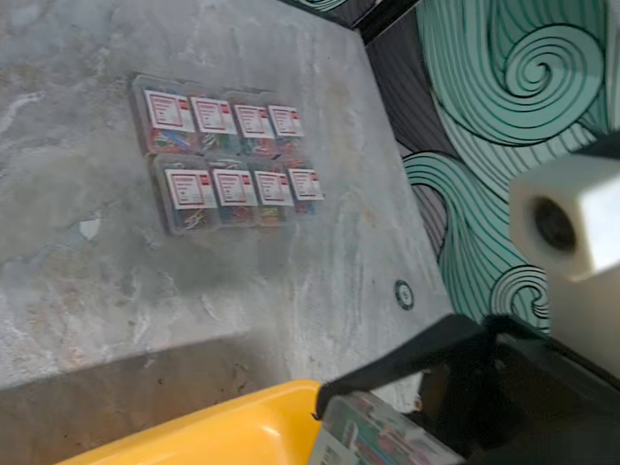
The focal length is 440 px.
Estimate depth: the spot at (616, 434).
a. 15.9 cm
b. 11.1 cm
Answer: a
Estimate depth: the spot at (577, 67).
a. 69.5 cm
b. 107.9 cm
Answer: a
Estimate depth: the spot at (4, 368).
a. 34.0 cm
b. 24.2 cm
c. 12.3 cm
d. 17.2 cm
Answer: b
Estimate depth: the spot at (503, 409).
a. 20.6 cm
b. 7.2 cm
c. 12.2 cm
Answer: a
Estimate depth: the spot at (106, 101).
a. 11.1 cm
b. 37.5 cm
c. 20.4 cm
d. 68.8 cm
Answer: b
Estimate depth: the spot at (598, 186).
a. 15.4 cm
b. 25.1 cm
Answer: a
